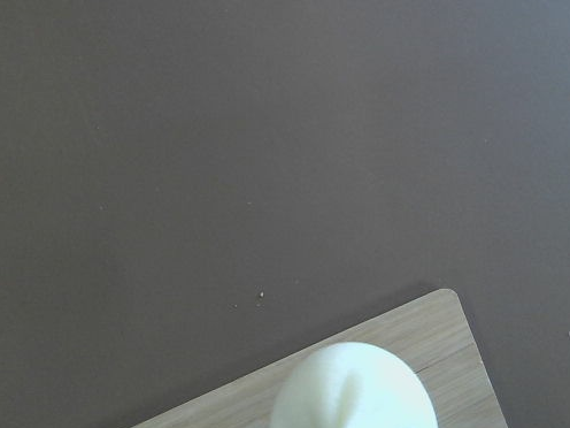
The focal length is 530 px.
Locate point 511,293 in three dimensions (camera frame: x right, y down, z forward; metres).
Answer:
(0.144, 0.051, 0.334)

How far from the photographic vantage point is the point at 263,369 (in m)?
0.291

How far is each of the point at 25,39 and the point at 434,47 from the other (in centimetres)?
24.1

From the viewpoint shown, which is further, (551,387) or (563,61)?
(563,61)

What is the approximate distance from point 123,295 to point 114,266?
1.6cm

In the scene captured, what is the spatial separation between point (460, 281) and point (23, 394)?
9.82 inches

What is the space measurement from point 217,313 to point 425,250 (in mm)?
130

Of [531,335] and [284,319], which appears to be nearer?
[284,319]

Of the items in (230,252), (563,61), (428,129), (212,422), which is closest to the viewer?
(212,422)

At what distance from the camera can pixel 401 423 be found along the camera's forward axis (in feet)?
0.601

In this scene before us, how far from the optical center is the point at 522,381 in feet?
1.084

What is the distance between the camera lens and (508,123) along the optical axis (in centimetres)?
34.4

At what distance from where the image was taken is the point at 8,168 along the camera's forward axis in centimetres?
28.3

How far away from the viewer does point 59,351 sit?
281 millimetres

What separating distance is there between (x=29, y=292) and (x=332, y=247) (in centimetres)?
16.3

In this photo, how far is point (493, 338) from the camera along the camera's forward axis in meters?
0.329

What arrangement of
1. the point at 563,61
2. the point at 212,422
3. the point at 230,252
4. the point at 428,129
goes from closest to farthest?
the point at 212,422 < the point at 230,252 < the point at 428,129 < the point at 563,61

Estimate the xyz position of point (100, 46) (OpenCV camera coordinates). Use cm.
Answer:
(-10.2, -9.2, 29.7)

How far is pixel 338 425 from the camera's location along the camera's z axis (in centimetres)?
18.1

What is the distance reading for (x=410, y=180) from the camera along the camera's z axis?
328 mm

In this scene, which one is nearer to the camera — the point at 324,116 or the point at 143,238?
the point at 143,238

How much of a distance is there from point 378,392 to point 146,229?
0.160 meters

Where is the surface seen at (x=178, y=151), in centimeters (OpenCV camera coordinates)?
(-5.9, -3.5, 30.1)
